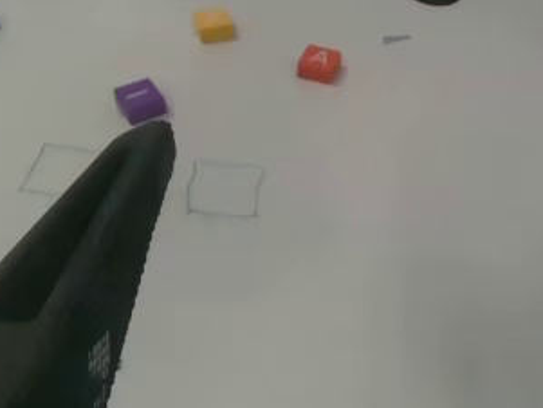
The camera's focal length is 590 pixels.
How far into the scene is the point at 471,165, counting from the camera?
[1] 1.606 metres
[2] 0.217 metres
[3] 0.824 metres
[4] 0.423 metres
[4] 0.423 metres

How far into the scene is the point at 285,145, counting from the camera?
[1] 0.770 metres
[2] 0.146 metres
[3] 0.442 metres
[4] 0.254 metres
[3] 0.442 metres

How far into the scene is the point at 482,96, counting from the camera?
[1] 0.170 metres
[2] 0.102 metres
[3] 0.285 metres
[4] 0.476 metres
[4] 0.476 metres

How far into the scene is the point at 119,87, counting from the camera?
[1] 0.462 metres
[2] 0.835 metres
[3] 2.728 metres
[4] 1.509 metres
[1] 0.462 metres

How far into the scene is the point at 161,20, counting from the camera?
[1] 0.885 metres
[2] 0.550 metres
[2] 0.550 metres

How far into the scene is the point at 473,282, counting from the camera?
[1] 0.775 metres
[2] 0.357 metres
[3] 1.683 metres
[2] 0.357 metres

